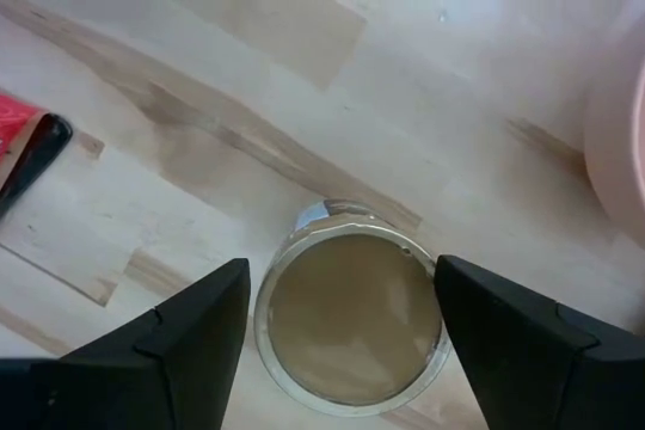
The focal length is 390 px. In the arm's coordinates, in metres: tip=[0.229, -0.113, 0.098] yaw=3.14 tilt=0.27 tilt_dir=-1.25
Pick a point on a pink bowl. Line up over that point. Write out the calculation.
Pink bowl: pixel (634, 153)
Going straight down, the gripper lands at: (353, 275)
Offset right in the picture ≈ 0.101 m
Offset up in the picture ≈ 0.036 m
Picture right, in the arm's axes = (cos(yaw), sin(yaw)) = (cos(3.14), sin(3.14)) = (-1.000, 0.002)
Picture up, in the arm's axes = (-sin(yaw), cos(yaw)) = (-0.002, -1.000)
Move = offset right × picture right + offset up × picture up = 0.101 × (-1.000, 0.002) + 0.036 × (-0.002, -1.000) = (-0.101, -0.036) m
Goal = tip + move = (0.229, -0.113) + (-0.101, -0.036) = (0.128, -0.149) m
Distance to move = √((-0.101)² + (-0.036)²) = 0.107 m
Already lined up (within 0.02 m)? 0.107 ≥ 0.02, so no
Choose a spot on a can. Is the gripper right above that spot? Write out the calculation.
Can: pixel (354, 342)
Going straight down, the gripper lands at: (353, 275)
Offset right in the picture ≈ 0.000 m
Offset up in the picture ≈ -0.021 m
Picture right, in the arm's axes = (cos(yaw), sin(yaw)) = (cos(3.14), sin(3.14)) = (-1.000, 0.002)
Picture up, in the arm's axes = (-sin(yaw), cos(yaw)) = (-0.002, -1.000)
Move = offset right × picture right + offset up × picture up = 0.000 × (-1.000, 0.002) + (-0.021) × (-0.002, -1.000) = (0.000, 0.021) m
Goal = tip + move = (0.229, -0.113) + (0.000, 0.021) = (0.229, -0.092) m
Distance to move = √(0.000² + 0.021²) = 0.021 m
Lined up (within 0.02 m)? 0.021 ≥ 0.02, so no
